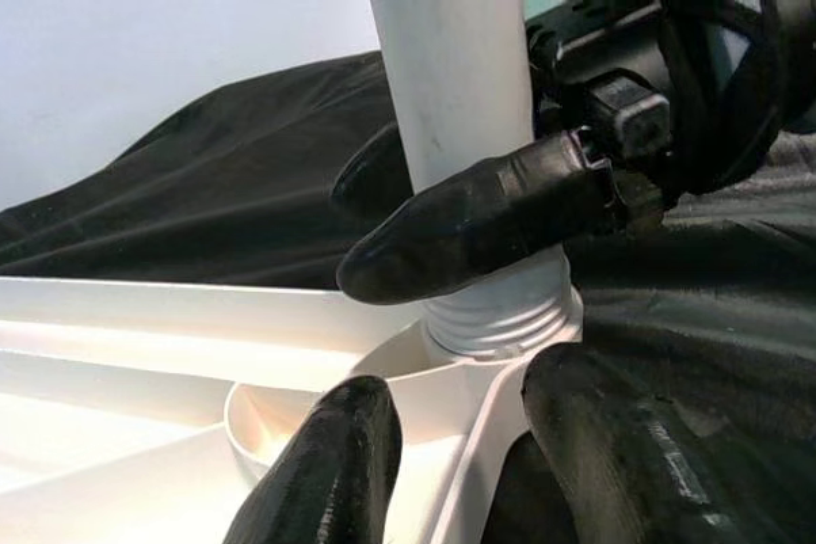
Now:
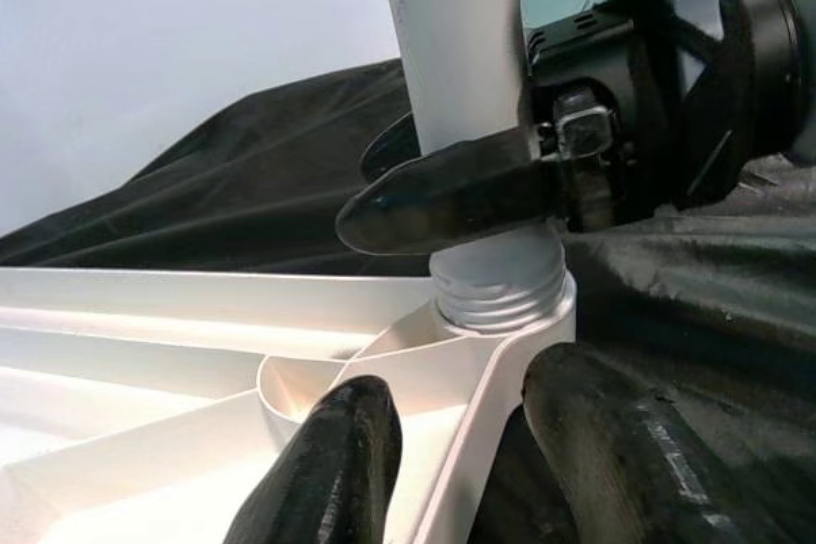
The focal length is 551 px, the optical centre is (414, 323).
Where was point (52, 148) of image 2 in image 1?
[11, 143]
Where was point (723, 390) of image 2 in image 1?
[728, 398]
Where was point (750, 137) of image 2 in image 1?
moved
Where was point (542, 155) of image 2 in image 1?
moved
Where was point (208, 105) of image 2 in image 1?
[178, 97]
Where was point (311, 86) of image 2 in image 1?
[286, 77]
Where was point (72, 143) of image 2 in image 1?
[33, 137]
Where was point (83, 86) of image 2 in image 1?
[43, 77]
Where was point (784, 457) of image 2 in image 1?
[796, 472]
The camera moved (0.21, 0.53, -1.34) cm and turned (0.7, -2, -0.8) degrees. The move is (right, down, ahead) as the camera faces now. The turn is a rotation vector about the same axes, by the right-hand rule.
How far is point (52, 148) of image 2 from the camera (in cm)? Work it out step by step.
In image 1: (11, 143)
Lens distortion: small
Corrected for the turn = (11, 143) rotated by (-0.7, 2, 0.8) degrees = (44, 149)
Disparity in x = 44 - 52 = -8 px, too small to triangulate
Depth ≈ 49.0 cm
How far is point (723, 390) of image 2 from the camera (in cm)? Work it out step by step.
In image 1: (728, 398)
Lens distortion: small
Corrected for the turn = (728, 398) rotated by (-0.7, 2, 0.8) degrees = (753, 411)
Disparity in x = 753 - 723 = 30 px
Pixels from centre = 753 - 414 = 339 px
Depth = (focal length * move right - pixels from centre * move ahead) / disparity = (551 * 0.21 - 339 * (-1.34)) / 30 = (115.71 - (-454.26)) / 30 = 569.97 / 30 = 19.0 cm
